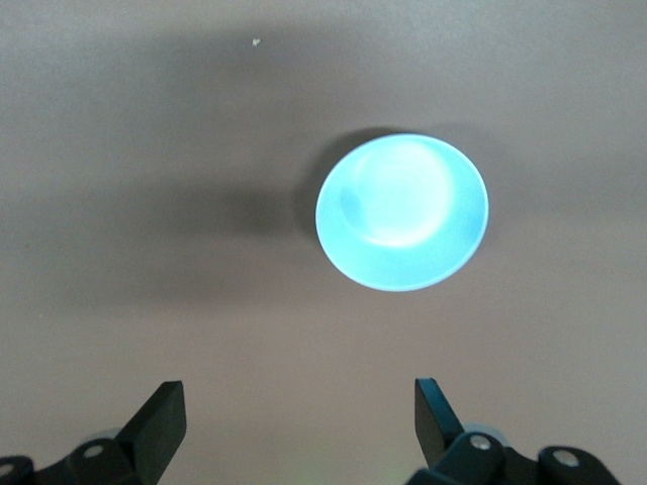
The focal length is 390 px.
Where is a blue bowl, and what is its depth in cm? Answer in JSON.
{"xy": [402, 201], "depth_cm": 30.8}
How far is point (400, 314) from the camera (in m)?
0.365
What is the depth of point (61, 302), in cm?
37.9
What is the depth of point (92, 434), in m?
0.471
